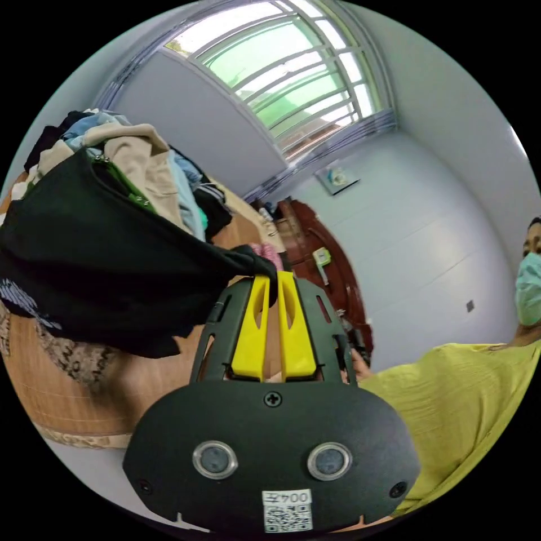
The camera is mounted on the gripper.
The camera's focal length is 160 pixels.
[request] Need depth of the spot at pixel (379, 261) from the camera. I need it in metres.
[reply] About 1.473 metres.
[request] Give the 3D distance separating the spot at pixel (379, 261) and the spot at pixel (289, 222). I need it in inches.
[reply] Approximately 45.8 inches.
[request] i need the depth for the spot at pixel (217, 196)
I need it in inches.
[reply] That's 25.6 inches.
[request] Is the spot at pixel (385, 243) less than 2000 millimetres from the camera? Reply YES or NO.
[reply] YES
